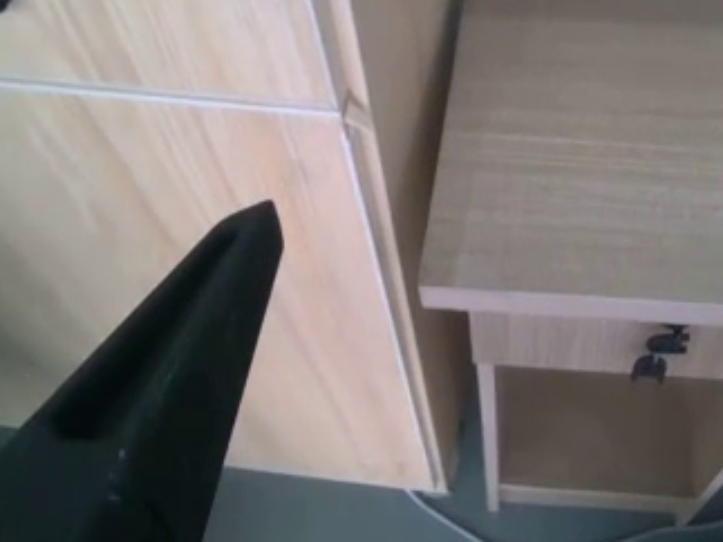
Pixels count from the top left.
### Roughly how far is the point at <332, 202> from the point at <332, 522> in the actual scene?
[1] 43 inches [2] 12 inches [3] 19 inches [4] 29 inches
4

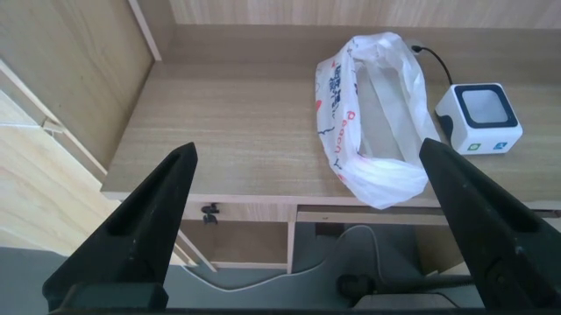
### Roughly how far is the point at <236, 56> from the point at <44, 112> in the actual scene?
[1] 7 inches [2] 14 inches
2

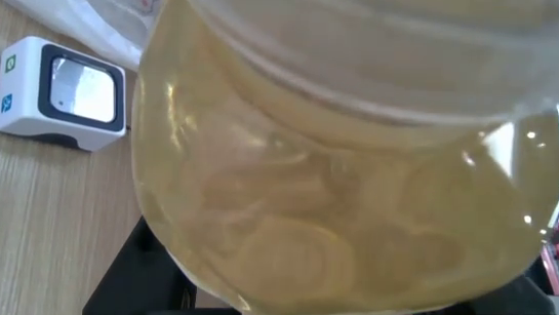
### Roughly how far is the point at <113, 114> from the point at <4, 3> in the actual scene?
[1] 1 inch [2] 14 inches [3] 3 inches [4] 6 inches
4

